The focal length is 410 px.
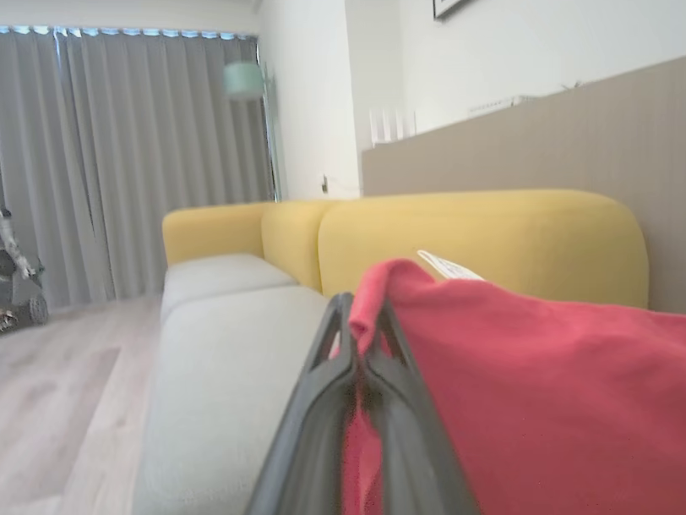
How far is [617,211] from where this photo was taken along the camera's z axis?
2.298ft

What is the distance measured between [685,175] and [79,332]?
2947mm

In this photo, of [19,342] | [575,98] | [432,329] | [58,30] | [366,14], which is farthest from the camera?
[58,30]

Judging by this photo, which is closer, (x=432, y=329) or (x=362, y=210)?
(x=432, y=329)

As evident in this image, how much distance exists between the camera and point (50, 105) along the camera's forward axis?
3.16m

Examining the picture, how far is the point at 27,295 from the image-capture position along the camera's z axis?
2.85 metres

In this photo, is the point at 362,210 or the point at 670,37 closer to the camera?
the point at 670,37

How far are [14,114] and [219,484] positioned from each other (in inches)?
144.50

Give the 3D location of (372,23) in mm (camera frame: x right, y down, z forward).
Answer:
(140, -1085, 1923)

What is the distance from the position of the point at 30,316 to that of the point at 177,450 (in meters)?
2.84

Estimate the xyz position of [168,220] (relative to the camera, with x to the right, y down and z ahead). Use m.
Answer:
(-1.163, -0.248, 2.799)

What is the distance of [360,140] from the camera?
195.5cm

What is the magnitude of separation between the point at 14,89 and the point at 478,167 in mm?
3542

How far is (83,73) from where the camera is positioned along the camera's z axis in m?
3.22

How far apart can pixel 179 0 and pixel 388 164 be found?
9.252ft

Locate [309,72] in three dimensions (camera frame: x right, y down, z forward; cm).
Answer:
(-19.5, -109.3, 246.9)

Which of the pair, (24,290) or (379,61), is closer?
(379,61)

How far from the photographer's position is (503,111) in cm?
106.4

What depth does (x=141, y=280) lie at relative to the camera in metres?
3.51

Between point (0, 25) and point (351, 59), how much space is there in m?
2.85

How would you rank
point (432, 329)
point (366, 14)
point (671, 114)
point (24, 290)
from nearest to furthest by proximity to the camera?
point (432, 329) < point (671, 114) < point (366, 14) < point (24, 290)

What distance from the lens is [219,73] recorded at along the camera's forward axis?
356.8 cm

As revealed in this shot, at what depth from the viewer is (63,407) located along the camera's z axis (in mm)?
1549
